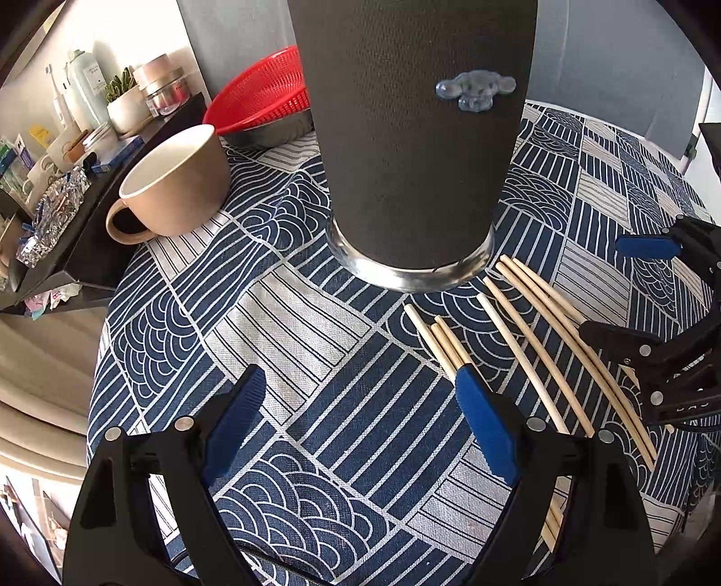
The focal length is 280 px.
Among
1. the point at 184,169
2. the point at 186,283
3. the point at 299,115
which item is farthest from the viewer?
the point at 299,115

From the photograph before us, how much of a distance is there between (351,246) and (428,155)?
8.4 cm

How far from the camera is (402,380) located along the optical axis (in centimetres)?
13.2

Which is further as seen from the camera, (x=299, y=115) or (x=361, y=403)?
(x=299, y=115)

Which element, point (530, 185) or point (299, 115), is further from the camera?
point (299, 115)

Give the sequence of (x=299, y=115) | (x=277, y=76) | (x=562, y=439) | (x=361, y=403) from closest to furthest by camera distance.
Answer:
(x=562, y=439), (x=361, y=403), (x=299, y=115), (x=277, y=76)

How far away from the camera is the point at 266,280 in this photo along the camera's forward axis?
6.42 inches

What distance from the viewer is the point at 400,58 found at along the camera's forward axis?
0.061 metres

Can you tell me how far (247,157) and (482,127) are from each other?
26.6 centimetres

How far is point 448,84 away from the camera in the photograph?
0.213 ft

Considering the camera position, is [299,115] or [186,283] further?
[299,115]

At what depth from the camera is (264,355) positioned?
0.466ft

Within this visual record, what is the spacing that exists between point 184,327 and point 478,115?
0.198m

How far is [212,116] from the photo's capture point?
257mm

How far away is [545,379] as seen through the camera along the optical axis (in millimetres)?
122

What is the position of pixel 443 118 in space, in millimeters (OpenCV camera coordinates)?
(28, -59, 77)

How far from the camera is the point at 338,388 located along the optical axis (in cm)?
13.3

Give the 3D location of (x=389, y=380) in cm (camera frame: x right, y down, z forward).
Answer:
(1.5, 4.3, 13.3)

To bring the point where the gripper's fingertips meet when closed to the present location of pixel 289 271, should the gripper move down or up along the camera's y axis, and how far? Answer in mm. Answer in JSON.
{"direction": "up", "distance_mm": 48}

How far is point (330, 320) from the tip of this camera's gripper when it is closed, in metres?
0.034

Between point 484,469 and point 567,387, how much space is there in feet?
0.208

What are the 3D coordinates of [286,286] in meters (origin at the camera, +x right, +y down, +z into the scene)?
(-0.045, -0.004, 0.166)

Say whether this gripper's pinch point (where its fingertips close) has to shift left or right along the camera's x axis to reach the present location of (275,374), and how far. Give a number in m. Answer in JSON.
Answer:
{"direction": "left", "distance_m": 0.044}

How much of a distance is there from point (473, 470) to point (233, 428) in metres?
0.107

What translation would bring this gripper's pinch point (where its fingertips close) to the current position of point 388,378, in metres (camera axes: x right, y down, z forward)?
(0.014, 0.008, 0.003)

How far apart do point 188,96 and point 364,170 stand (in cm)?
38.5

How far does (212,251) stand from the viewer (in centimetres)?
18.7
